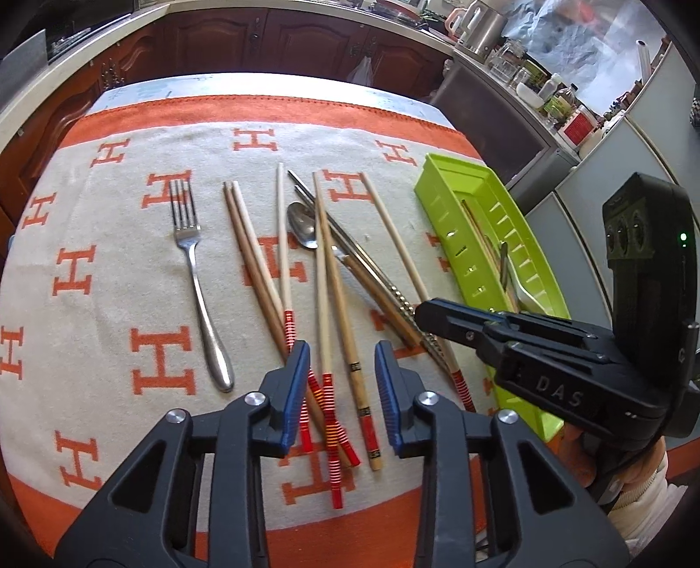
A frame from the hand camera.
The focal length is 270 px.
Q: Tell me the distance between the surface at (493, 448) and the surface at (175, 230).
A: 231 mm
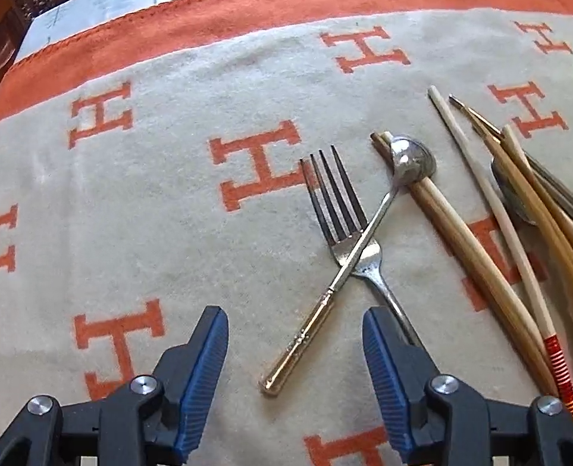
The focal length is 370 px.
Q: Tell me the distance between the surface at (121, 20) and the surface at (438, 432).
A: 332 mm
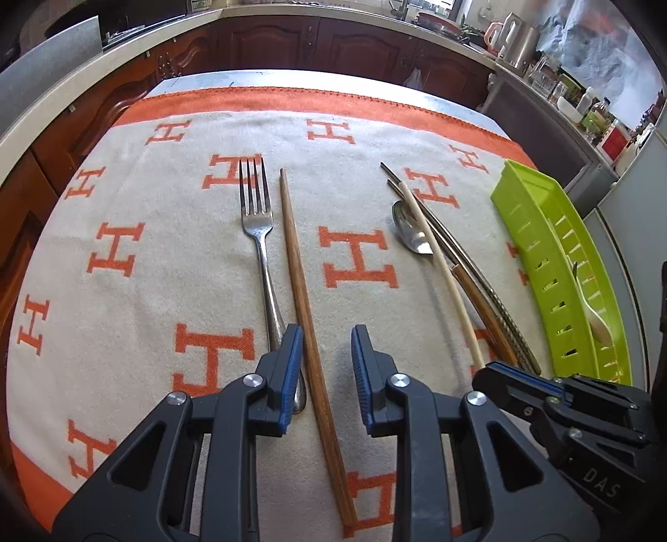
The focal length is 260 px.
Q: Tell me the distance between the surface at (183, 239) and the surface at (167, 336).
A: 66 mm
